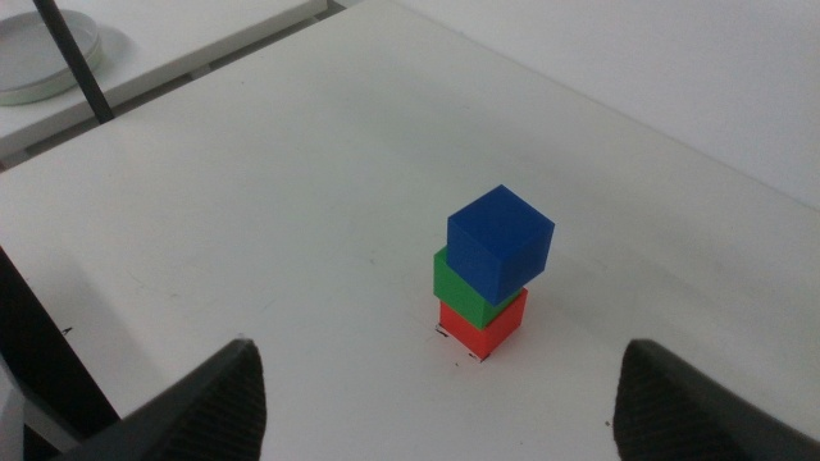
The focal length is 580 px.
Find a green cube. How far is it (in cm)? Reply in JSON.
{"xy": [454, 290], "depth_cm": 43.5}
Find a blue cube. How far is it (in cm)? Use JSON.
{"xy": [500, 231], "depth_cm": 37.9}
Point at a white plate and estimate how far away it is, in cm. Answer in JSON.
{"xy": [35, 74], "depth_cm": 71.0}
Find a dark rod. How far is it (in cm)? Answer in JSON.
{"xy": [92, 97], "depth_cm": 66.2}
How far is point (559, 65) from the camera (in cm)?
70.3
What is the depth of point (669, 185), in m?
0.614
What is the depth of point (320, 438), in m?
0.432
